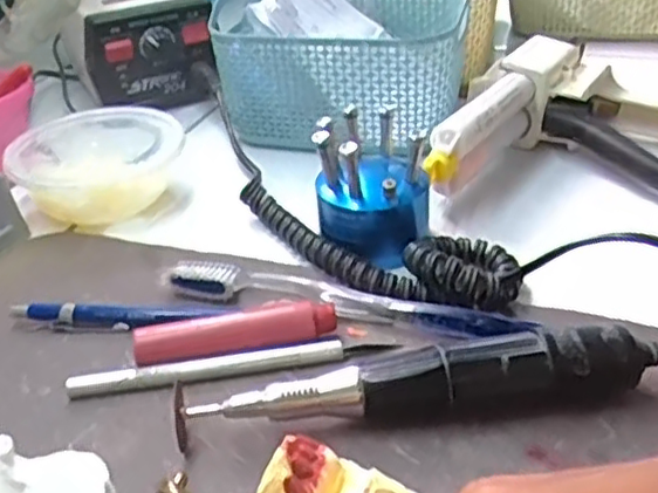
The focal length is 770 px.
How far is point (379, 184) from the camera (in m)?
0.368
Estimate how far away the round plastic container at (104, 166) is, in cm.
48.0
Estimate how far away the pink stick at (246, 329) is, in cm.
33.1
